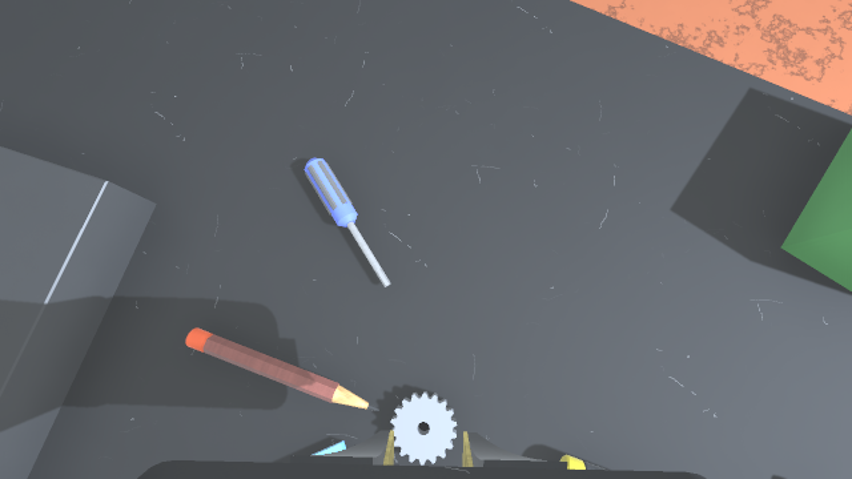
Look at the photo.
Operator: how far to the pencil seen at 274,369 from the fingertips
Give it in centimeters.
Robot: 11.3 centimeters.
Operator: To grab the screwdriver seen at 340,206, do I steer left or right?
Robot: Left.
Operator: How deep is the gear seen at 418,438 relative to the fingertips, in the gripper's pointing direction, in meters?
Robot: 0.067 meters.
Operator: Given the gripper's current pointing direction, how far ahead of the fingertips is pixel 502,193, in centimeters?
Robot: 10.8 centimeters.
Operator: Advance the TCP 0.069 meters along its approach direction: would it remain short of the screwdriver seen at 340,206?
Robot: Yes.
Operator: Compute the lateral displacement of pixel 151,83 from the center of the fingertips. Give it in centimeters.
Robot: Left: 18.0 centimeters.
